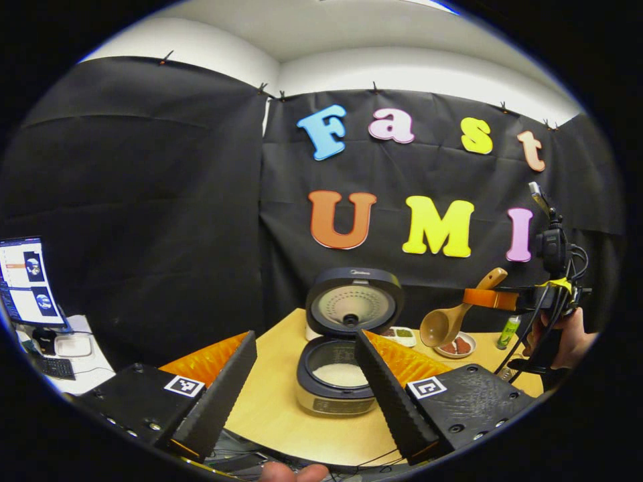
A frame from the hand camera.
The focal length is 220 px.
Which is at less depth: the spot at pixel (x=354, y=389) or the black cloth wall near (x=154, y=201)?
spot at pixel (x=354, y=389)
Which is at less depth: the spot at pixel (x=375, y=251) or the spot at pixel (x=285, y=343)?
spot at pixel (x=285, y=343)
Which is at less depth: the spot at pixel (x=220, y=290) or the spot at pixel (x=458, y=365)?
spot at pixel (x=458, y=365)
